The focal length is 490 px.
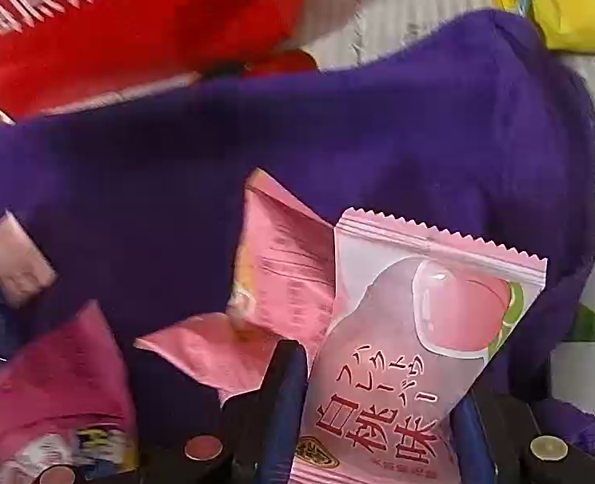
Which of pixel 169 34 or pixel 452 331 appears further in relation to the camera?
pixel 169 34

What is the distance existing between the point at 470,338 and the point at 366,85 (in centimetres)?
12.6

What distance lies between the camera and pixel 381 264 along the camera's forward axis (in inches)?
3.73

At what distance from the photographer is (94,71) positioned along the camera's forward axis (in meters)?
0.26

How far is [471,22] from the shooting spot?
0.579 ft

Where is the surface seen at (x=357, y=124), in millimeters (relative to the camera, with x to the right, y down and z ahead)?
(24, -48, 197)

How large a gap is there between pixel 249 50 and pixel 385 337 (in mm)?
194

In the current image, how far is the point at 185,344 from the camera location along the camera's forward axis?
153 mm

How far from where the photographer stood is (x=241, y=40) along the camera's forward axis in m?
0.23

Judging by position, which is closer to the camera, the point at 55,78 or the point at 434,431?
the point at 434,431

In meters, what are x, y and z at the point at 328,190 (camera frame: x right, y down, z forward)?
(0.013, -0.021, 0.206)

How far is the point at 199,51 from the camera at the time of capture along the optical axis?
0.24 metres

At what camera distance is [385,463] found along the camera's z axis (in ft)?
0.34

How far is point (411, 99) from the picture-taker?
18.4 centimetres

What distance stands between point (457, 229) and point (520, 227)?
3.3 cm

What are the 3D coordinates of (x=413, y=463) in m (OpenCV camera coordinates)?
(0.024, 0.050, 0.100)

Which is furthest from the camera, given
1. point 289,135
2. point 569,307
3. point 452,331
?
point 289,135

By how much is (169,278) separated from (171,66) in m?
0.12

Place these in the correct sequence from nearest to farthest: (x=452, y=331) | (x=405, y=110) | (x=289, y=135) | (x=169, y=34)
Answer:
(x=452, y=331), (x=405, y=110), (x=289, y=135), (x=169, y=34)

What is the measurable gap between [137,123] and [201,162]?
0.122 ft

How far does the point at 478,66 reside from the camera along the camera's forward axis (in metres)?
0.17

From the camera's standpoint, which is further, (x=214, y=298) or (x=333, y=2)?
(x=333, y=2)

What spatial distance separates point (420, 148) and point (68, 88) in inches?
8.47
